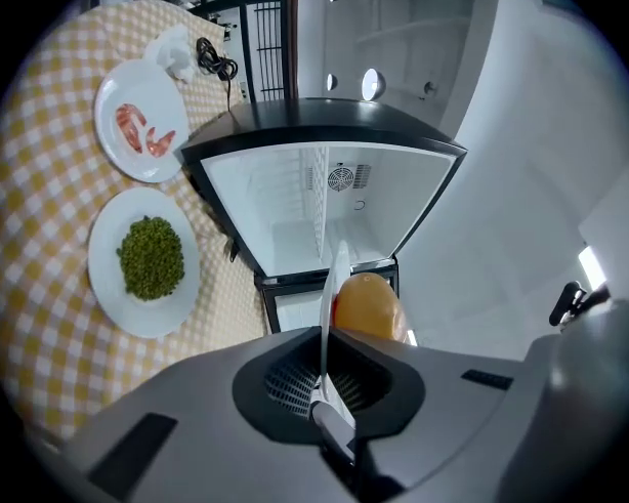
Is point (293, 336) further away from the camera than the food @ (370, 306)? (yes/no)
No.
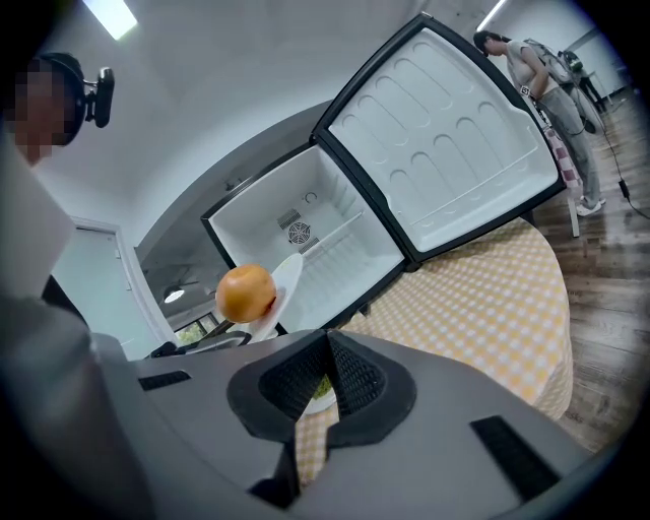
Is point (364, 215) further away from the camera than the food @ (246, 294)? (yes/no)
Yes.
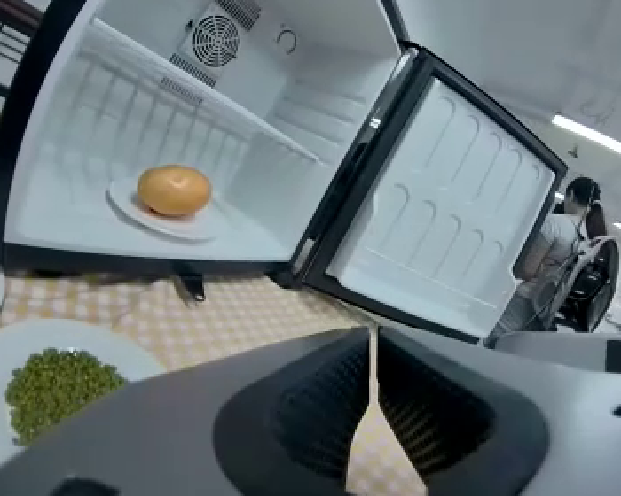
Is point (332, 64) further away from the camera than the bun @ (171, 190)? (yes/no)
Yes.
